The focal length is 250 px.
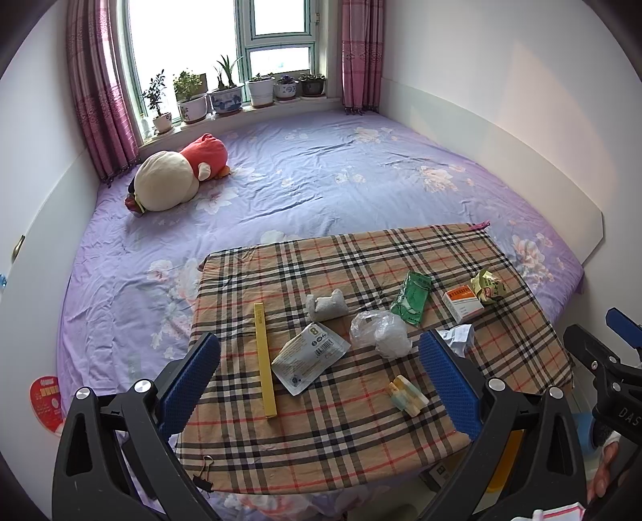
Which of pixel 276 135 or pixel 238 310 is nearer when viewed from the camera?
pixel 238 310

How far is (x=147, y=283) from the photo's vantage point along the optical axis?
2.103ft

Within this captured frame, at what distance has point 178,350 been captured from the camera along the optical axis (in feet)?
1.722

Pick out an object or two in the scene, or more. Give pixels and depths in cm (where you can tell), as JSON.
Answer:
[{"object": "yellow strip", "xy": [264, 355], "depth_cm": 27.5}, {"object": "grey-white pouch", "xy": [309, 357], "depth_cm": 27.3}, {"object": "grey wad", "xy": [326, 306], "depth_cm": 31.0}, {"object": "purple floral sheet", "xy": [321, 181], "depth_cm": 103.8}, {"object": "plaid cloth", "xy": [362, 448], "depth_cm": 20.6}, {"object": "clear plastic bag", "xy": [380, 333]}]

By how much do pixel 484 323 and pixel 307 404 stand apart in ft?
0.894

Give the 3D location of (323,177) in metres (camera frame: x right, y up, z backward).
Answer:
(0.016, 0.385, -1.060)

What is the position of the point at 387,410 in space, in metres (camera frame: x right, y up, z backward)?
(0.076, -0.166, -0.234)

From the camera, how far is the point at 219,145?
100.4cm

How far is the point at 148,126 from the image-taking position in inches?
47.33

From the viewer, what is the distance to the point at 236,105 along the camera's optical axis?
133.1cm

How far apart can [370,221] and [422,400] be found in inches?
27.52

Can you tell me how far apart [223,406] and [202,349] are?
20.7 cm

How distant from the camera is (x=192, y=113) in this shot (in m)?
1.242

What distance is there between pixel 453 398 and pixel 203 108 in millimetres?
1821

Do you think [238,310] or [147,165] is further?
[147,165]

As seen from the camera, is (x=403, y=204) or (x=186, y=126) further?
(x=186, y=126)

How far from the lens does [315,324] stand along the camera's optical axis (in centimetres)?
30.1

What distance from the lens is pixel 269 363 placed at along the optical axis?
0.875ft
